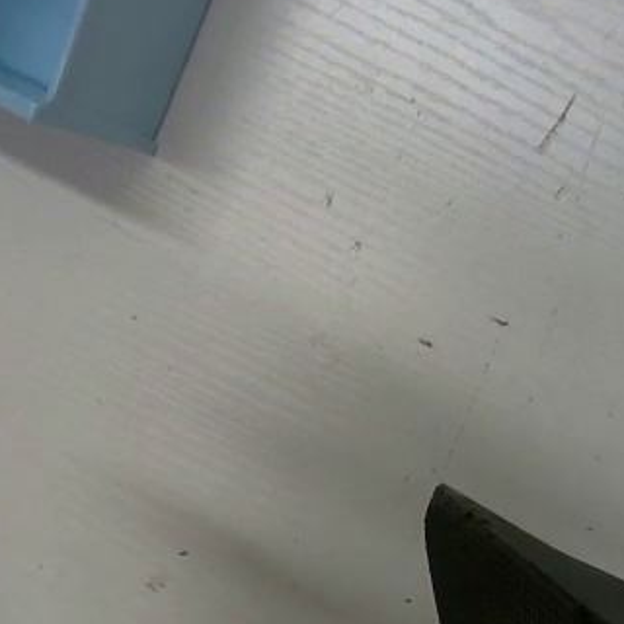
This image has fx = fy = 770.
> Along the image's horizontal axis, which side of the end light blue bin near [94, 16] do the jaws fall on?
right
> Advancing 4 cm: do the gripper fingertips stop short of the end light blue bin near [94, 16]? Answer yes or no.
yes
